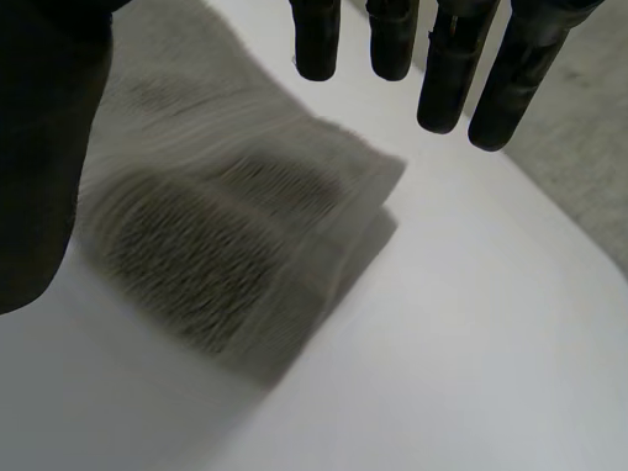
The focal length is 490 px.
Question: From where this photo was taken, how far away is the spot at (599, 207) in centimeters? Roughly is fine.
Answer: 59 cm from the camera.

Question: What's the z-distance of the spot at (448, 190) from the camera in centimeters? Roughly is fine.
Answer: Close to 40 cm.

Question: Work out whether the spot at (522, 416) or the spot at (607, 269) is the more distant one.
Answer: I'd go with the spot at (607, 269).

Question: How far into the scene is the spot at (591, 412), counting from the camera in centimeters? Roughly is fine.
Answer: The spot at (591, 412) sits about 33 cm away.

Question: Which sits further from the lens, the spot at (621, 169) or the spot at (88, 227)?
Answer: The spot at (621, 169) is farther.

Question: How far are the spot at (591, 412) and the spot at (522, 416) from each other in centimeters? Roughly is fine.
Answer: Best guess: 9 cm.

